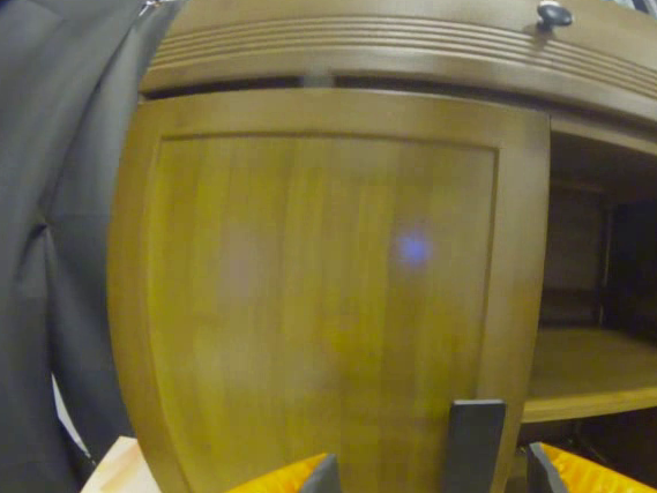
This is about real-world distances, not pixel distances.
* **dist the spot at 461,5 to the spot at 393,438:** 14.4 inches
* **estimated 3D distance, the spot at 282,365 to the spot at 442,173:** 6.7 inches
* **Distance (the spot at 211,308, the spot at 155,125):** 6.1 inches
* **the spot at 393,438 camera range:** 8.6 inches
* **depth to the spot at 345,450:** 8.8 inches
